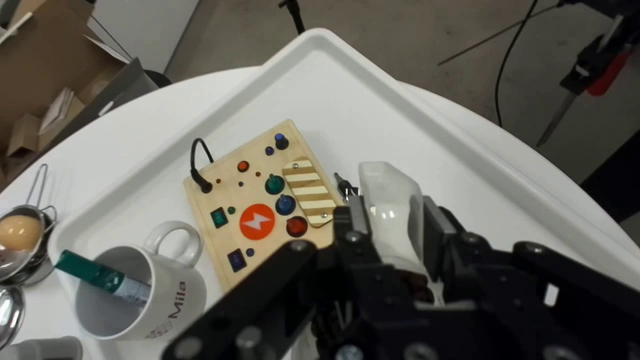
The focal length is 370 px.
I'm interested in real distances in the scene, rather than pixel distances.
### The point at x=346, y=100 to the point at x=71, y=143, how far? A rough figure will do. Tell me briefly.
Estimated: 42 centimeters.

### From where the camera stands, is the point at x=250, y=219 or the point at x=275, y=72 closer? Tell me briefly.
The point at x=250, y=219.

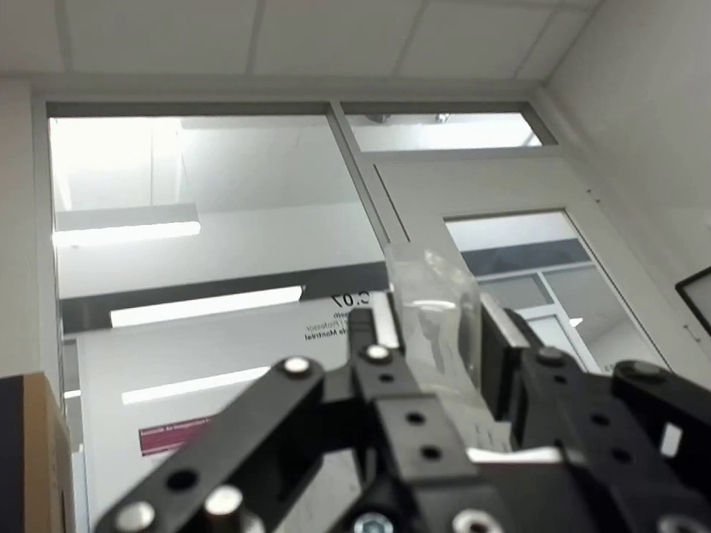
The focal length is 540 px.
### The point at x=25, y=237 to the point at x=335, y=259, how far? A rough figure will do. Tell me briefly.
Estimated: 93 centimeters.

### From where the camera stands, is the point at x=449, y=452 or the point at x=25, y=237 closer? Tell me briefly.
The point at x=449, y=452.

